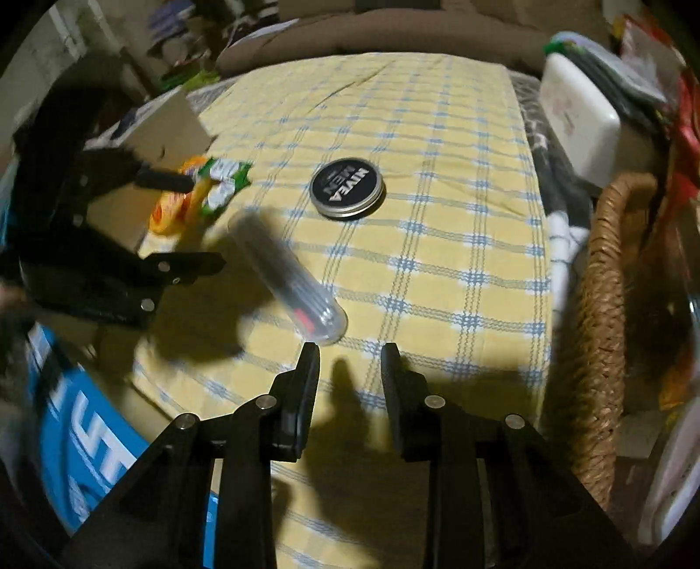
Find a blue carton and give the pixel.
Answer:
(83, 443)

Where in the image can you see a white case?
[577,117]

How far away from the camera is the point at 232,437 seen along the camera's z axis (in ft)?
0.198

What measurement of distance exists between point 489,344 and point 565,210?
14.0 cm

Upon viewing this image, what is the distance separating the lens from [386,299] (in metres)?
0.174

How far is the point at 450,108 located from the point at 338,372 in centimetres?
30.4

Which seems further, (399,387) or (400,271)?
(400,271)

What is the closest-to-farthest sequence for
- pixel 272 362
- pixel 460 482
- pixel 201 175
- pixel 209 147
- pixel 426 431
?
pixel 460 482 → pixel 426 431 → pixel 272 362 → pixel 201 175 → pixel 209 147

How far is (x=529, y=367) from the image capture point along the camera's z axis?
13.1 cm

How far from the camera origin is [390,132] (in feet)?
0.814

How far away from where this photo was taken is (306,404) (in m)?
0.082

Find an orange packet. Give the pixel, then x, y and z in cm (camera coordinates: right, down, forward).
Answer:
(172, 210), at (-17.5, -7.2, 22.4)

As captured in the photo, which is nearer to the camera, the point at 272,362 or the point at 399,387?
the point at 399,387

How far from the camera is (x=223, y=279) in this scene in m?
0.207

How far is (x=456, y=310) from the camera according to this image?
16.0 cm

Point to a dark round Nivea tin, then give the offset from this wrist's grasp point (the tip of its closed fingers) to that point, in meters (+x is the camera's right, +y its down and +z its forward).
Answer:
[347,187], offset (-0.001, -0.111, 0.074)

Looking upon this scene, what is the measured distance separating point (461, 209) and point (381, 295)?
0.093 metres

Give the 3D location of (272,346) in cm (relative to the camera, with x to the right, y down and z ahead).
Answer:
(-5.1, 4.3, 17.5)

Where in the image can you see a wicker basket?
[607, 307]

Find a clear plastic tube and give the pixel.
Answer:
(286,275)

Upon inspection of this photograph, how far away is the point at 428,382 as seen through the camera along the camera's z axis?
145mm

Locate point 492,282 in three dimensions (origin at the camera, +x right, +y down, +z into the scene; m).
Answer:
(0.096, 0.000, 0.162)

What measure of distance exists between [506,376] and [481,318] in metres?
0.040
